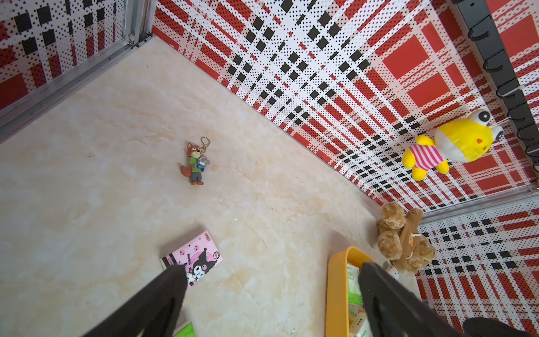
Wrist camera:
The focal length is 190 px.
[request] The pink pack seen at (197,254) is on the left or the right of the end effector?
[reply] For alignment with the pink pack seen at (197,254), the direction of travel is left.
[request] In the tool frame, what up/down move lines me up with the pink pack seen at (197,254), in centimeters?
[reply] In the gripper's frame, the vertical correction needed to align with the pink pack seen at (197,254) is 15 centimeters down.
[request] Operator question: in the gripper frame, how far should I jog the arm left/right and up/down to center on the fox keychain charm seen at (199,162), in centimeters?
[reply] In the gripper's own frame, pointing the fingers straight at the fox keychain charm seen at (199,162) calls for a shift of 14 centimeters to the left and 7 centimeters down.
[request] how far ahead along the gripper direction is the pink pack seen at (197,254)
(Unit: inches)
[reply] Along where the gripper points, the separation between its tips and the pink pack seen at (197,254) is 5 inches.
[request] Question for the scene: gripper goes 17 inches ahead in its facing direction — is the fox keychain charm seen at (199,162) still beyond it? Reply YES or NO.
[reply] NO.
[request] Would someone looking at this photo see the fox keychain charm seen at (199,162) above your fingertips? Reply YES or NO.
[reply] YES.
